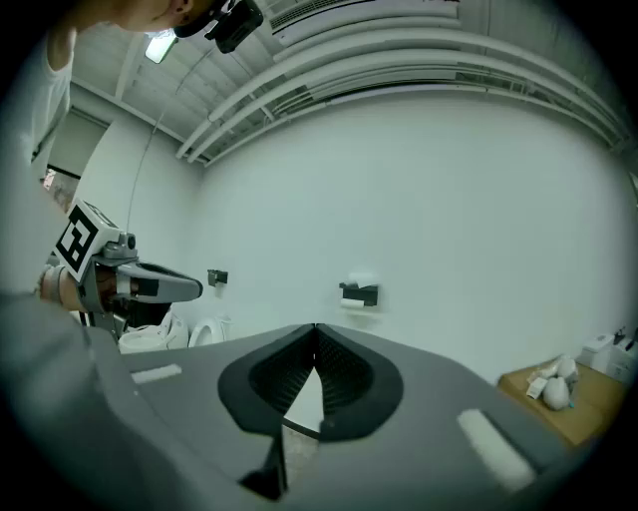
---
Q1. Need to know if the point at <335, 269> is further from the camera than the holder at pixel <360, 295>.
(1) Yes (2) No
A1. (1)

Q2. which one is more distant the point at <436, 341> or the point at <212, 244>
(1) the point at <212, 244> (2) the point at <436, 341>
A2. (1)

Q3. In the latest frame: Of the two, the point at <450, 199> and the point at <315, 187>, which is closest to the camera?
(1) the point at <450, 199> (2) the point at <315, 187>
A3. (1)

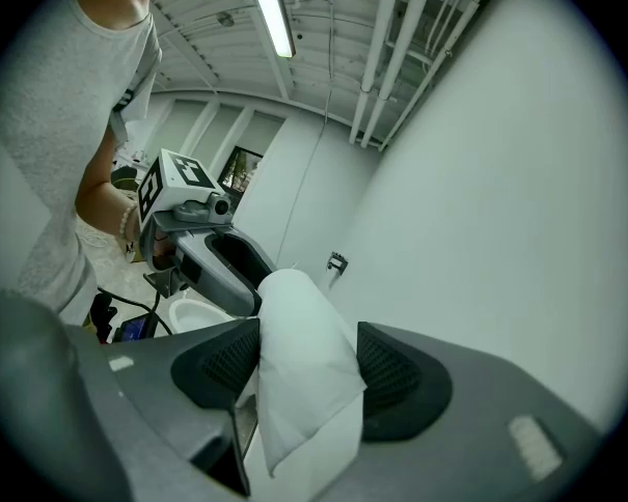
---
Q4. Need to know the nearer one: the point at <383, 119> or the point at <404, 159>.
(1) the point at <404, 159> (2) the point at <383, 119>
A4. (1)

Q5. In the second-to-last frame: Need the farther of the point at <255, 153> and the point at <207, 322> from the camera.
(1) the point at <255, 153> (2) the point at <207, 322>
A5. (1)

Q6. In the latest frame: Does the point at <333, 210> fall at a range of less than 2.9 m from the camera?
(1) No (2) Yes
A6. (2)

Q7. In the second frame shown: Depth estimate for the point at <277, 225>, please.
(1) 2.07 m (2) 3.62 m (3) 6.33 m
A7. (1)

